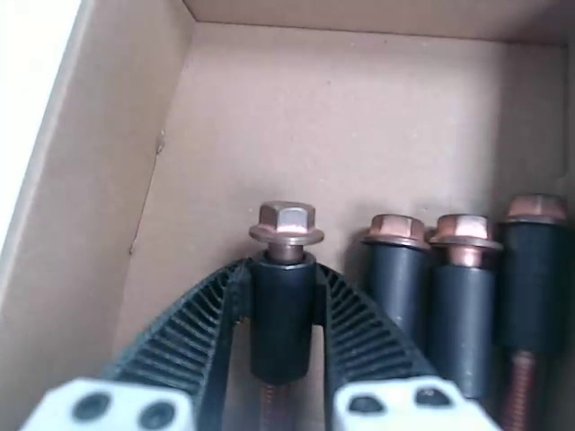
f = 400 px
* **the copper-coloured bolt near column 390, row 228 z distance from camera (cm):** 12.0
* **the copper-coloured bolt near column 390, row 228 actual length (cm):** 1.6
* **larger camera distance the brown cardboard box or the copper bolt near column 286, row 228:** brown cardboard box
